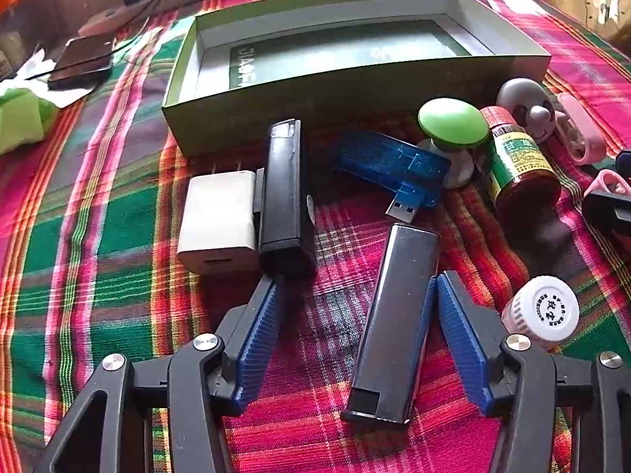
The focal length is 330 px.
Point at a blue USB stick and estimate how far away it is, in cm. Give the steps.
Position in the image: (392, 164)
Endpoints: (336, 155), (439, 195)
Size in the image = √((439 - 336)² + (195 - 155)²) = 110 px
Real size ≈ 5.0 cm
Depth = focal length · real size / size in the image = 330 · 5.0 / 110 = 15.0 cm
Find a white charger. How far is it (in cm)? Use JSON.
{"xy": [221, 220], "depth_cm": 12.1}
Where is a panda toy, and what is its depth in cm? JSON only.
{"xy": [526, 108], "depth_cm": 16.6}
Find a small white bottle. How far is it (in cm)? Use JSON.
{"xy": [542, 306], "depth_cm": 10.0}
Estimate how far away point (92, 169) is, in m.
0.17
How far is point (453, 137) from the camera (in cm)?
13.7
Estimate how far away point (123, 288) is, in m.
0.12
